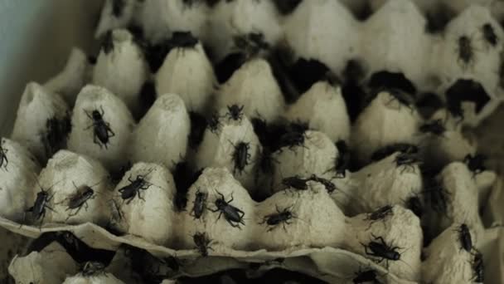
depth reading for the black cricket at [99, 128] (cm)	61.8
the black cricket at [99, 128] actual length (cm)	2.5
